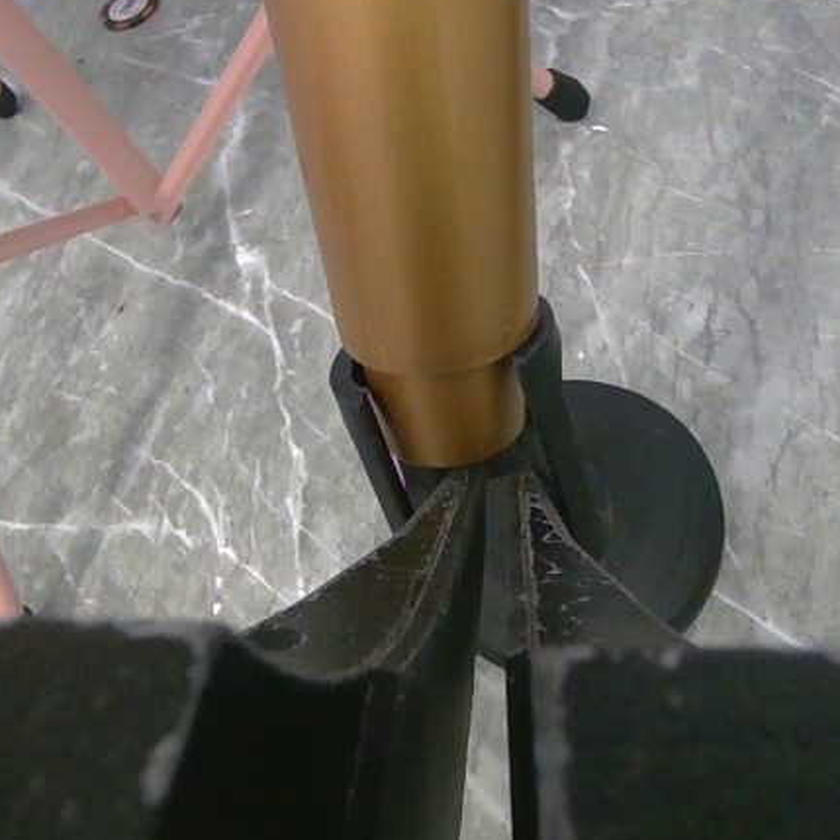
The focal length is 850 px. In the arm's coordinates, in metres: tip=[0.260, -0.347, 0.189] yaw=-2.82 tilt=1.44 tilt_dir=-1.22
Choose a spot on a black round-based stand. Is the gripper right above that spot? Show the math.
Black round-based stand: pixel (613, 455)
Where the gripper would land: (494, 486)
Gap right in the picture ≈ 0.005 m
Gap up in the picture ≈ 0.083 m
Picture right, in the arm's axes = (cos(yaw), sin(yaw)) = (cos(-2.82), sin(-2.82)) = (-0.949, -0.316)
Picture up, in the arm's axes = (-sin(yaw), cos(yaw)) = (0.316, -0.949)
Move = gap right * picture right + gap up * picture up = 0.005 * (-0.949, -0.316) + 0.083 * (0.316, -0.949) = (0.021, -0.080) m
New position = tip + move = (0.260, -0.347) + (0.021, -0.080) = (0.281, -0.427) m
Distance to move = sqrt(0.021^2 + (-0.080)^2) = 0.083 m
Lined up (within 0.02 m)? 0.083 >= 0.02, so no
